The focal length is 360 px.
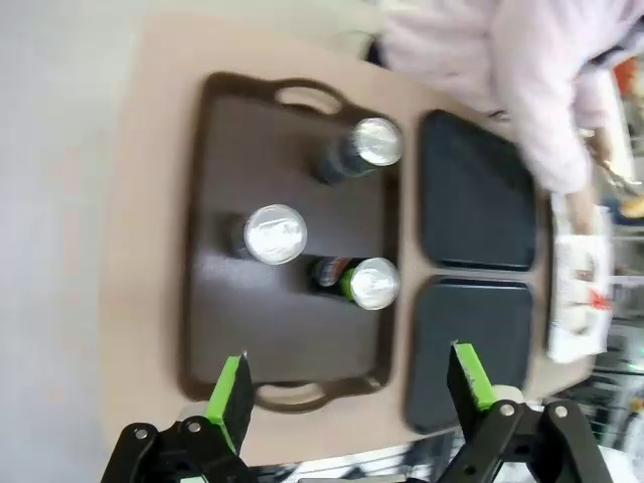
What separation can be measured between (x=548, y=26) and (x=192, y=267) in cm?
55.9

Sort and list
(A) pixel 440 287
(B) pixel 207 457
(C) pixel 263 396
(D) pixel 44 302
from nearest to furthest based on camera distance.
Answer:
(B) pixel 207 457 → (D) pixel 44 302 → (C) pixel 263 396 → (A) pixel 440 287

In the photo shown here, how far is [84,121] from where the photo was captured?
0.33m

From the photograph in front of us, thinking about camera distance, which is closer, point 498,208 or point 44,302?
point 44,302

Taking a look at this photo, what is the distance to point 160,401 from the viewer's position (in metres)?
0.38

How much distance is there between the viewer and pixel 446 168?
56.5 centimetres

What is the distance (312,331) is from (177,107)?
32.3cm

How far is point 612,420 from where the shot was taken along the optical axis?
1636 mm

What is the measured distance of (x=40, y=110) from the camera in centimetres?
30.0

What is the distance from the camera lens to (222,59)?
1.300 feet

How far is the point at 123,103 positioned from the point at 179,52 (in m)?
0.09

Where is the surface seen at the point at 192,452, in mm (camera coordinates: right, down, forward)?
(-35, 50, 81)

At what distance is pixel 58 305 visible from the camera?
0.32 metres

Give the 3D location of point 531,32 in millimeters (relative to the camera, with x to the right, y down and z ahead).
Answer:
(279, -313, 376)

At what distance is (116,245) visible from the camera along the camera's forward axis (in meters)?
0.35

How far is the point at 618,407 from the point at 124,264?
2.60m

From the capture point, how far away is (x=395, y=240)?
19.66 inches

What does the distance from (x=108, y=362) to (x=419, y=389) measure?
0.45 m

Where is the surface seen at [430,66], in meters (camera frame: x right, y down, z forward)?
(0.176, -0.338, 0.558)

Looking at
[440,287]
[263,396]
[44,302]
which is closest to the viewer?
[44,302]

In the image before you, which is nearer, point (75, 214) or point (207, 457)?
point (207, 457)

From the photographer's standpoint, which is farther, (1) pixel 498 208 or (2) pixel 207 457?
(1) pixel 498 208

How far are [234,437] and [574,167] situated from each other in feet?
2.09
